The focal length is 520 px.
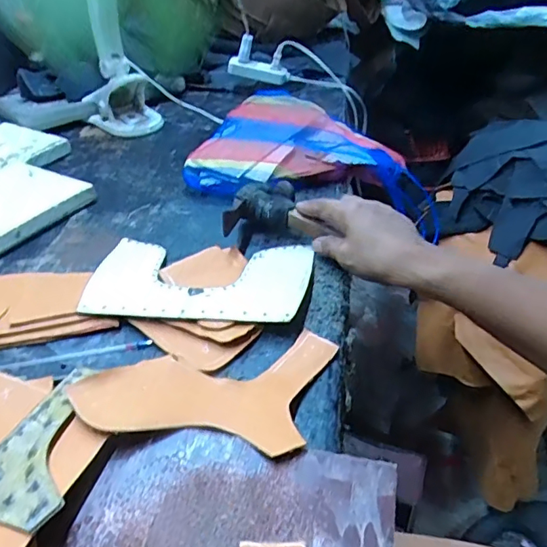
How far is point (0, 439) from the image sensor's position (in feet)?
1.063

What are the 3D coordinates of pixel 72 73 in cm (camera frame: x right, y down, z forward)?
(-36.3, -36.0, 94.1)

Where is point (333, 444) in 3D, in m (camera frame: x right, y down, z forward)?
(0.040, 0.114, 0.348)

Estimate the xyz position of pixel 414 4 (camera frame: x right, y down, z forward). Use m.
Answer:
(0.328, -0.626, 1.211)

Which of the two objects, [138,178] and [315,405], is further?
[138,178]

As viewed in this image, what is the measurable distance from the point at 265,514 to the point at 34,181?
0.502 metres

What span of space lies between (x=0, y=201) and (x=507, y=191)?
2.489ft

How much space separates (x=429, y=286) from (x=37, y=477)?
29.7 cm

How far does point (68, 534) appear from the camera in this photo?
284 mm

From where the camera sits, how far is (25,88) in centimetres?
84.3

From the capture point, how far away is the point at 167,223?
0.578 metres

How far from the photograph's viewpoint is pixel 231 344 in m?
0.415

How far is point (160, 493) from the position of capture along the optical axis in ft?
0.987

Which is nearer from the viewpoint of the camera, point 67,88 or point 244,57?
point 244,57

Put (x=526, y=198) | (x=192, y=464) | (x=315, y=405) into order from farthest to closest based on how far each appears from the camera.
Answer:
(x=526, y=198), (x=315, y=405), (x=192, y=464)

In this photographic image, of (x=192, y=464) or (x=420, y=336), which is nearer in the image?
(x=192, y=464)

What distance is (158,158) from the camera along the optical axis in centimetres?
72.0

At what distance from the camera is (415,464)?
3.025 feet

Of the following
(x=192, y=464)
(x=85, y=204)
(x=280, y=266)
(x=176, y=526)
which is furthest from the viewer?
(x=85, y=204)

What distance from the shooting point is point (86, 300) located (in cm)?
45.4

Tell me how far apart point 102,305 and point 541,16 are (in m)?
1.170

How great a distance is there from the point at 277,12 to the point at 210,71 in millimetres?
188

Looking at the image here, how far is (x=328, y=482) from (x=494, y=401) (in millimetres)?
833
